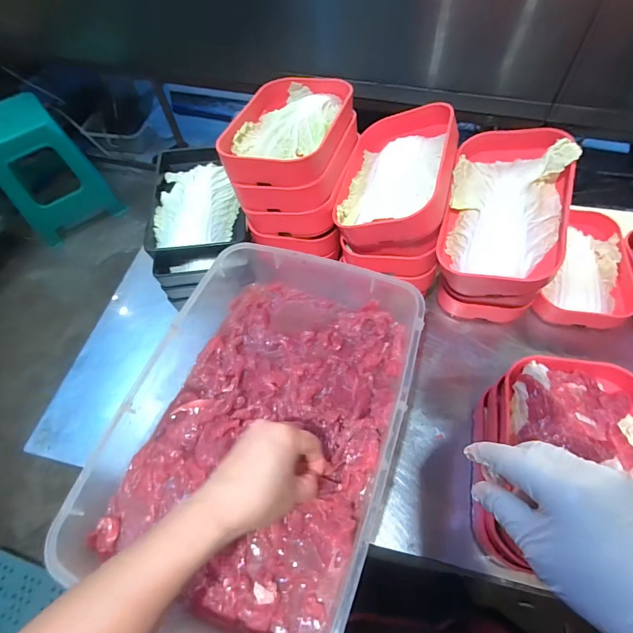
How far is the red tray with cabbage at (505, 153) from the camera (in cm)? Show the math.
Edges: (505, 130), (505, 306)
Actual size ~ 20.0 cm
Size in pixels = 306 - 130 = 176 px
Focal length ~ 380 px
Distance = focal length * actual size / size in pixels = 380 * 20.0 / 176 = 43.2 cm
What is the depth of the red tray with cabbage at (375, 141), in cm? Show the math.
Edges: (403, 112), (403, 255)
Actual size ~ 17.1 cm
Size in pixels = 255 - 112 = 143 px
Distance = focal length * actual size / size in pixels = 380 * 17.1 / 143 = 45.4 cm
